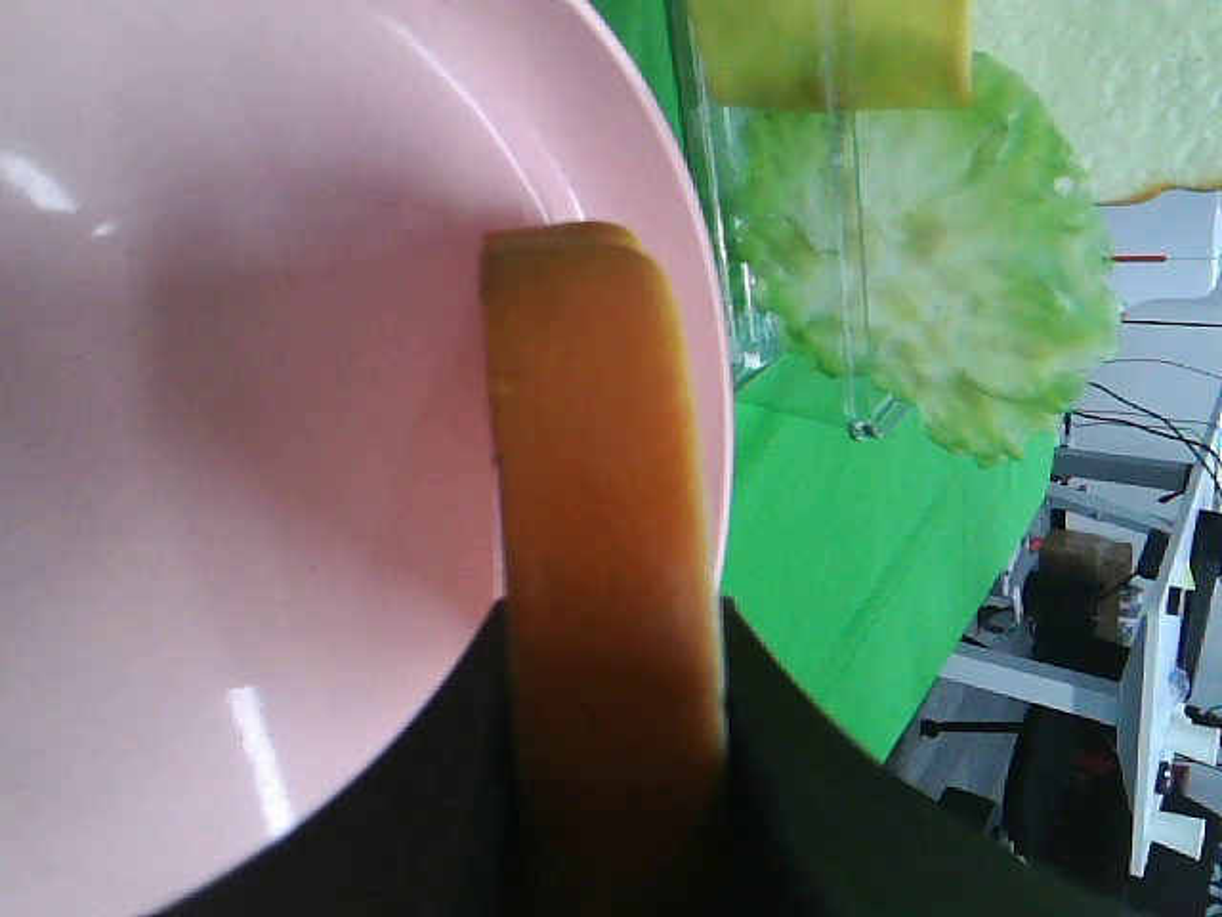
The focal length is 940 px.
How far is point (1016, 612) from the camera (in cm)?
325.0
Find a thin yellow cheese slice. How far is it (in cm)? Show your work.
Pixel: (613, 606)
Endpoints: (506, 576), (706, 561)
Size in pixels = √((706 − 506)² + (576 − 561)²) = 201 px
Physical size ≈ 1.8 cm
Distance = focal length × physical size / size in pixels = 940 × 1.8 / 201 = 8.4 cm
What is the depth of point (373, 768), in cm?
8.0
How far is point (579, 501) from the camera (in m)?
0.083
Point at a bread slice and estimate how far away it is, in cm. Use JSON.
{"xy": [1127, 71], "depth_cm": 28.4}
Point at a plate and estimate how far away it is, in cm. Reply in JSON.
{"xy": [252, 190], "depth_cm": 15.0}
